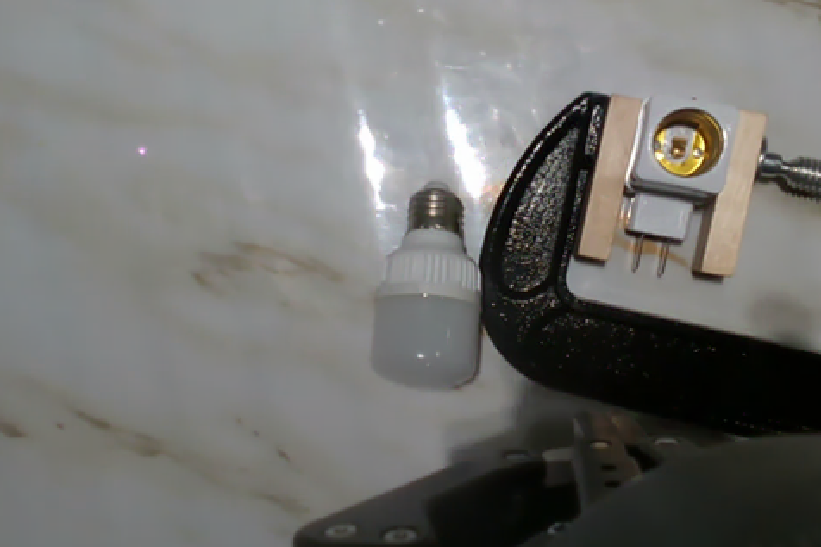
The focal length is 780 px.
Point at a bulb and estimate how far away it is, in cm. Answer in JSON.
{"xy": [426, 340], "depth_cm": 35.7}
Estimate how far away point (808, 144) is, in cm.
37.8
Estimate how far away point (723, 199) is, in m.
0.354
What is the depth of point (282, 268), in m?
0.385
